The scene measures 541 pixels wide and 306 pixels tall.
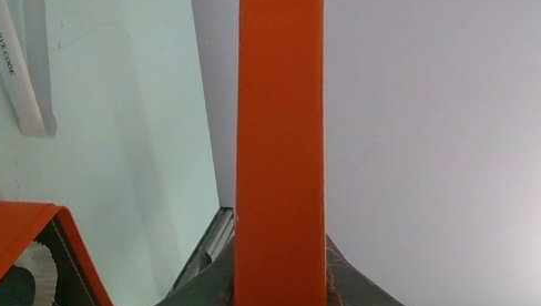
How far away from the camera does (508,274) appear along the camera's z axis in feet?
3.154

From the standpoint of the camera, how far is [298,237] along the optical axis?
0.281ft

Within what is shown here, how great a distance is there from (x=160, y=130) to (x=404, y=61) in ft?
1.418

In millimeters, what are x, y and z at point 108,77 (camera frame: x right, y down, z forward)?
(-188, -88, 562)

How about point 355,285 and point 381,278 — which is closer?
point 355,285

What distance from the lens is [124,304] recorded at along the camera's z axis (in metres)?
0.603

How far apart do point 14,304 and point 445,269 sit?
841 mm

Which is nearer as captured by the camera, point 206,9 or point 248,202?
point 248,202

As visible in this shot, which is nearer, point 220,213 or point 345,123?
point 345,123

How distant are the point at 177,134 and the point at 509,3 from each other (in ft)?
1.872

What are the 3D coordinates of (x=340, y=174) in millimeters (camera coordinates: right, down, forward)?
(141, 43, 944)

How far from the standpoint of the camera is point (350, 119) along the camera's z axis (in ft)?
2.925

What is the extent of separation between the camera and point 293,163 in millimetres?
87

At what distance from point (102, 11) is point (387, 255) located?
73.4cm

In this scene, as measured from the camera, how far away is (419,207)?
0.938 meters

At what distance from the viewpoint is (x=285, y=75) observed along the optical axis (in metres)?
0.089

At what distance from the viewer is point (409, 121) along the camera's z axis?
0.870 metres

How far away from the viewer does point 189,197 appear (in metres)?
0.808

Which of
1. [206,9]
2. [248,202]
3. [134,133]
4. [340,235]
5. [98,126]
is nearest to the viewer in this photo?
[248,202]

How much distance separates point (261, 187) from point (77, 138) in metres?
0.466

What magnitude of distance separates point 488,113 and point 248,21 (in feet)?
2.763

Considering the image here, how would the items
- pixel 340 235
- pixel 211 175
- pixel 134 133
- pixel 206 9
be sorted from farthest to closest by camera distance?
pixel 340 235
pixel 211 175
pixel 206 9
pixel 134 133

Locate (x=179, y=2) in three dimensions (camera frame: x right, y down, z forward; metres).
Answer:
(-0.142, -0.234, 0.758)
